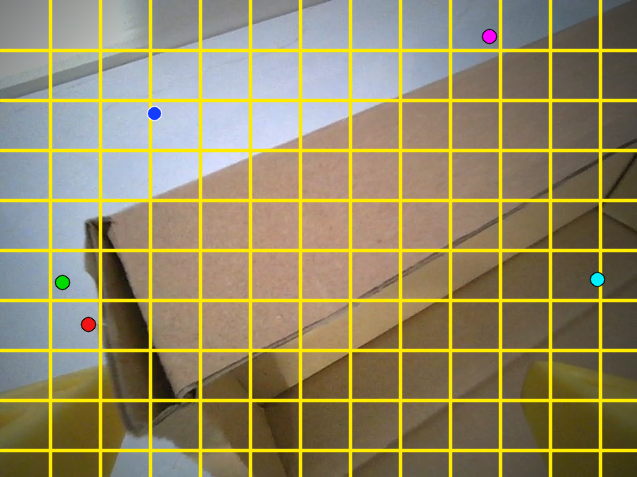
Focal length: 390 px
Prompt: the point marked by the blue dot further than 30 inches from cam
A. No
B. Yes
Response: A

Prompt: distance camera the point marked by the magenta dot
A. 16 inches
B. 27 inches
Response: A

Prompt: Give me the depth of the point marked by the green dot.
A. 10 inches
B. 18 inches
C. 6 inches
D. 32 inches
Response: A

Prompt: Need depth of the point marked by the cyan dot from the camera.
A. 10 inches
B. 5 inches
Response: A

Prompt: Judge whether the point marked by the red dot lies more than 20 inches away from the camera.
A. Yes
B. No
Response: B

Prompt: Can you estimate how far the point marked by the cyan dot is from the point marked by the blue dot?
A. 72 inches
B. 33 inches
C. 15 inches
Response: C

